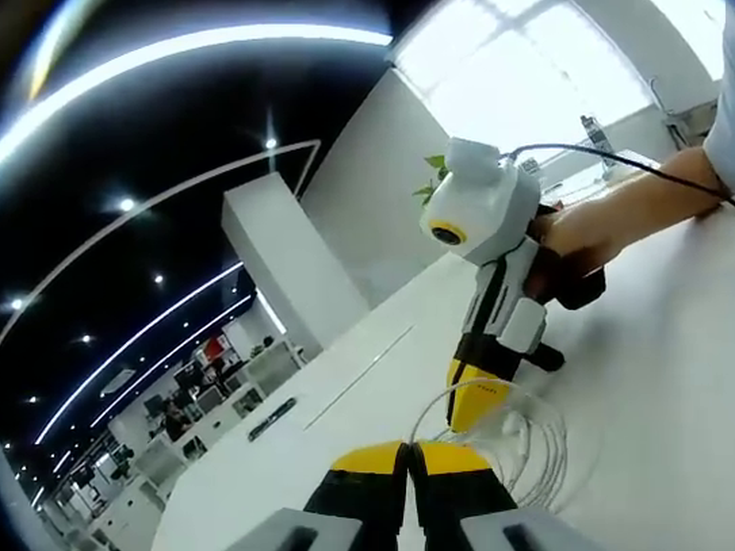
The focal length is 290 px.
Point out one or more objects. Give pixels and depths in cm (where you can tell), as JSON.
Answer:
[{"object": "white bench", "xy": [688, 414]}, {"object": "wired earphones", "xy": [525, 442], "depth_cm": 12.5}]

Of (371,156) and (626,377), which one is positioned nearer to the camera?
(626,377)

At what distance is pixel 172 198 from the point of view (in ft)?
8.500

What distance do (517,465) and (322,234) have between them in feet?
13.785

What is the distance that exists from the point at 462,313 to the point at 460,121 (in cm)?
237.7

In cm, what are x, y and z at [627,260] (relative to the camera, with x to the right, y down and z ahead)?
(26.8, -2.6, 20.9)

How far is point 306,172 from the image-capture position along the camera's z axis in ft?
12.151

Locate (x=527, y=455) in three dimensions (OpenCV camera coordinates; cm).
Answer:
(8.5, 9.7, 11.5)

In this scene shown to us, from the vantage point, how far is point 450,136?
2290 mm

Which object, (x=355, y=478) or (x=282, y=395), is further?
(x=282, y=395)

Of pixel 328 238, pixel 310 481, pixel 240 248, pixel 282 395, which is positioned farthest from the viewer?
pixel 328 238

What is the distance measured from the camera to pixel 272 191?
9.933 ft

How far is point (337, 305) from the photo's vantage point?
2986 millimetres

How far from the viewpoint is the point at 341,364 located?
645 millimetres

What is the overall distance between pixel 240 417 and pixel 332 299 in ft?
4.949

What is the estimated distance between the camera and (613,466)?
0.221 ft

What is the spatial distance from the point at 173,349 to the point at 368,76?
17.799 ft

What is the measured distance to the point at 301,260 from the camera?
2961 millimetres
